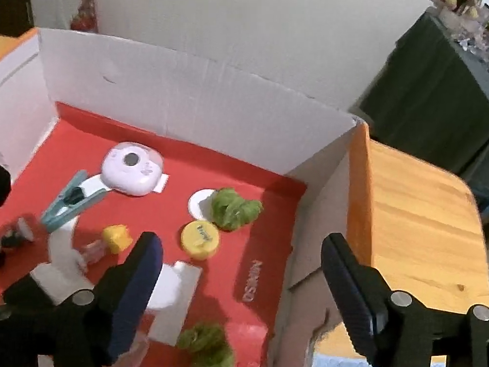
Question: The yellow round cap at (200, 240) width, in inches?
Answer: Best guess: 1.2in.

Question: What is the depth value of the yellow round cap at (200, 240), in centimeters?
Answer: Close to 22.0cm.

